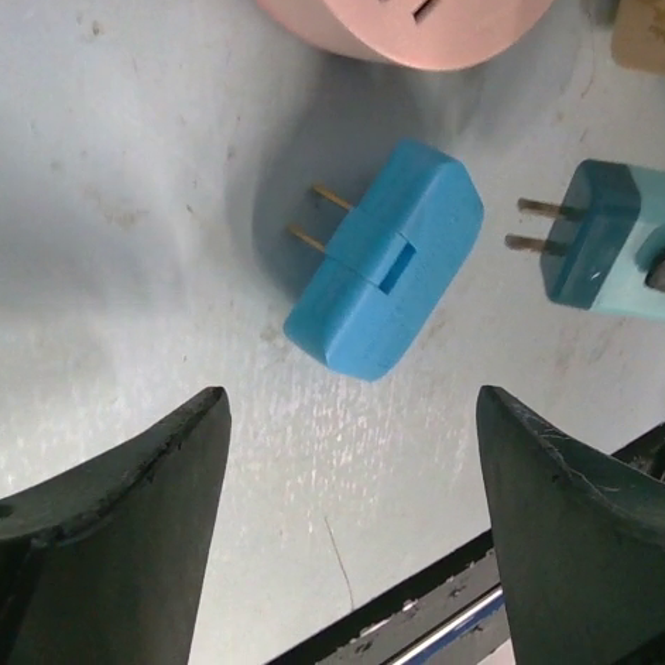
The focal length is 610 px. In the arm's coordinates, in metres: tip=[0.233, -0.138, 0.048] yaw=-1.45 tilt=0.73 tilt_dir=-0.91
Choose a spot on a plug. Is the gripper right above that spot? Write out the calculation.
Plug: pixel (630, 209)
Going straight down, the gripper lands at: (301, 358)
Gap right in the picture ≈ 0.082 m
Gap up in the picture ≈ 0.035 m
Picture right, in the arm's axes = (cos(yaw), sin(yaw)) = (cos(-1.45), sin(-1.45)) = (0.121, -0.993)
Picture up, in the arm's axes = (-sin(yaw), cos(yaw)) = (0.993, 0.121)
Move = gap right * picture right + gap up * picture up = 0.082 * (0.121, -0.993) + 0.035 * (0.993, 0.121) = (0.045, -0.077) m
Target = tip + move = (0.233, -0.138) + (0.045, -0.077) = (0.278, -0.215) m
Distance to move = sqrt(0.045^2 + (-0.077)^2) = 0.089 m
Lined up (within 0.02 m)? 0.089 >= 0.02, so no
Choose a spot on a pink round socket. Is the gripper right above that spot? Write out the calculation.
Pink round socket: pixel (427, 28)
Going straight down, the gripper lands at: (301, 358)
Gap right in the picture ≈ 0.030 m
Gap up in the picture ≈ 0.080 m
Picture right, in the arm's axes = (cos(yaw), sin(yaw)) = (cos(-1.45), sin(-1.45)) = (0.121, -0.993)
Picture up, in the arm's axes = (-sin(yaw), cos(yaw)) = (0.993, 0.121)
Move = gap right * picture right + gap up * picture up = 0.030 * (0.121, -0.993) + 0.080 * (0.993, 0.121) = (0.083, -0.020) m
Target = tip + move = (0.233, -0.138) + (0.083, -0.020) = (0.316, -0.158) m
Distance to move = sqrt(0.083^2 + (-0.020)^2) = 0.085 m
Lined up (within 0.02 m)? 0.085 >= 0.02, so no
